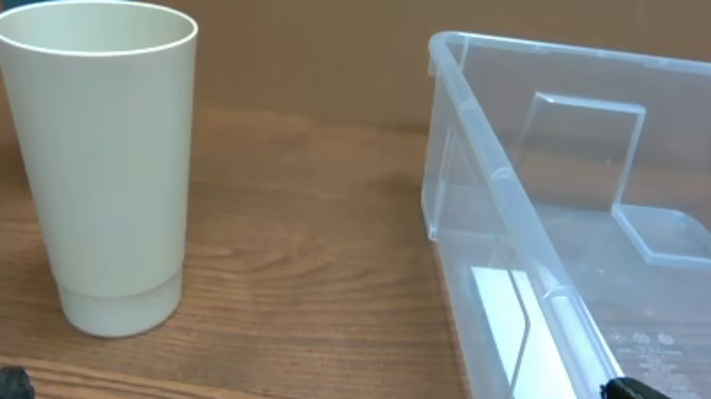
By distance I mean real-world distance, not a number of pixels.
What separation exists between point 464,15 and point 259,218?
0.29m

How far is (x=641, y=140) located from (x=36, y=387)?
17.15 inches

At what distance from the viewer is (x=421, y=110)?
0.61 meters

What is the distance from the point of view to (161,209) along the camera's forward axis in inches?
11.17

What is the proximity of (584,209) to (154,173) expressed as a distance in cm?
34.8

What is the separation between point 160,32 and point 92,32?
1.43 inches

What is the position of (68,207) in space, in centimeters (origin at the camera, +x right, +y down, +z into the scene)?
(-13.5, 0.4, 26.2)

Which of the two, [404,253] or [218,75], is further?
[218,75]

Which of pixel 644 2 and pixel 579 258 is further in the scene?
pixel 644 2

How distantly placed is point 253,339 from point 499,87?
0.24 m

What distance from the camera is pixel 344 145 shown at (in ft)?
1.86

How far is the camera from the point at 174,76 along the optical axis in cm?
24.9

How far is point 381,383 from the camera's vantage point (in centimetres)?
31.7

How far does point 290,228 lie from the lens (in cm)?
43.3

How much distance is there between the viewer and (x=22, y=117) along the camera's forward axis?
0.24 metres

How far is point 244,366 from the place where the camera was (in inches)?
12.27

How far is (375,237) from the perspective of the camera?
43.7 centimetres

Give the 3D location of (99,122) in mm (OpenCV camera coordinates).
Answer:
(-108, -33, 237)

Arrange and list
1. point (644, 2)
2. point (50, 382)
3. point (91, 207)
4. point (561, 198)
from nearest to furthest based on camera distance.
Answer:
point (91, 207) → point (50, 382) → point (561, 198) → point (644, 2)

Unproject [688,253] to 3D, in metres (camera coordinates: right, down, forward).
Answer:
(0.243, 0.039, 0.433)

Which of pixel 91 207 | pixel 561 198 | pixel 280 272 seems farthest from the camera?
pixel 561 198

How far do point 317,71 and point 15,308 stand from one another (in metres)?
0.37

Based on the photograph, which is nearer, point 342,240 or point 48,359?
point 48,359
